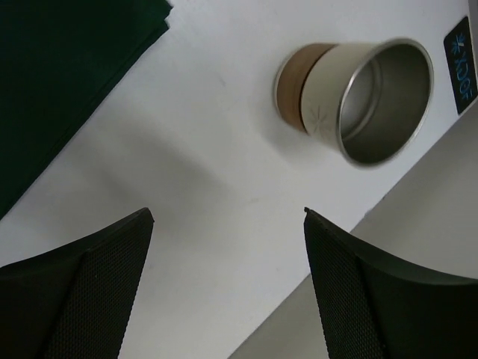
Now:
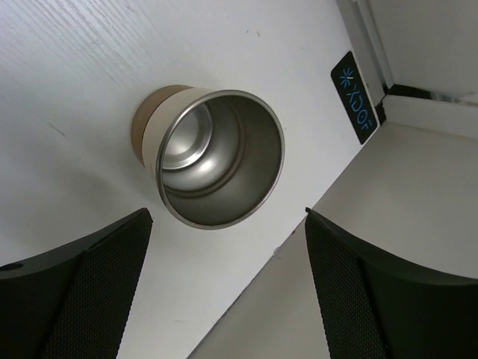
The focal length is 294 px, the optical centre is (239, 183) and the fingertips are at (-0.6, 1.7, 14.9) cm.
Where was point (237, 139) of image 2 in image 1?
[369, 90]
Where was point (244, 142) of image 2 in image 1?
[379, 94]
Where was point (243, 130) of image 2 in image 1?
[380, 82]
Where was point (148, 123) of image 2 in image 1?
[309, 75]
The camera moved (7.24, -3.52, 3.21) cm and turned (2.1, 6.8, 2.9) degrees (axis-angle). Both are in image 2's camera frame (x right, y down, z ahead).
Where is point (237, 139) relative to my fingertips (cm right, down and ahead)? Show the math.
In image 1: (369, 90)
Lens distortion: small
Without the rotation = (369, 90) rotated by (-2.1, -6.8, -2.9) degrees = (324, 100)
Shift in x = 324 - 237 = 87 px
Pixels from centre = 324 - 239 = 85 px
Depth = (focal length × move right - pixels from centre × move ahead) / shift = (294 × 7.24 - 85 × 3.21) / 87 = (2128.56 - 272.85) / 87 = 1855.71 / 87 = 21.3 cm
Right of the camera = (x - centre x) × depth / focal length = (237 - 239) × 21.3 / 294 = -0.1 cm
Down from the camera = (y - centre y) × depth / focal length = (139 - 183) × 21.3 / 294 = -3.2 cm
From the fingertips = (right, down, depth) - fingertips = (-0.1, -3.2, 21.3) - (-0.6, 1.7, 14.9) = (0.5, -4.9, 6.4) cm
If I closed now, would that point be between the fingertips? no
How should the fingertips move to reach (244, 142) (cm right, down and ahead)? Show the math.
In image 1: (379, 94)
Lens distortion: small
Without the rotation = (379, 94) rotated by (-2.1, -6.8, -2.9) degrees = (333, 104)
Shift in x = 333 - 244 = 89 px
Pixels from centre = 333 - 239 = 94 px
Depth = (focal length × move right - pixels from centre × move ahead) / shift = (294 × 7.24 - 94 × 3.21) / 89 = (2128.56 - 301.74) / 89 = 1826.82 / 89 = 20.5 cm
Right of the camera = (x - centre x) × depth / focal length = (244 - 239) × 20.5 / 294 = 0.3 cm
Down from the camera = (y - centre y) × depth / focal length = (142 - 183) × 20.5 / 294 = -2.9 cm
From the fingertips = (right, down, depth) - fingertips = (0.3, -2.9, 20.5) - (-0.6, 1.7, 14.9) = (0.9, -4.6, 5.6) cm
If I closed now, would that point be between the fingertips? no
